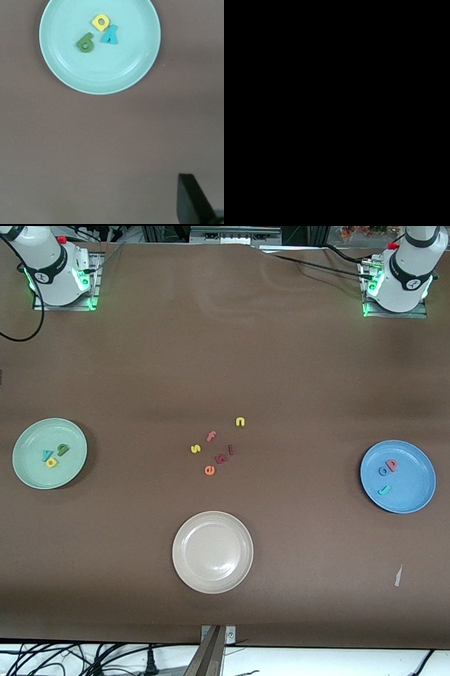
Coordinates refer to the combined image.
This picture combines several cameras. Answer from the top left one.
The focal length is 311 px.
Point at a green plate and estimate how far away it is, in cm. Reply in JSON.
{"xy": [65, 34], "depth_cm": 52.2}
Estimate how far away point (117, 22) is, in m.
0.521
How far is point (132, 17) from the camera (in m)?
0.519
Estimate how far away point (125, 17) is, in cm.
51.9
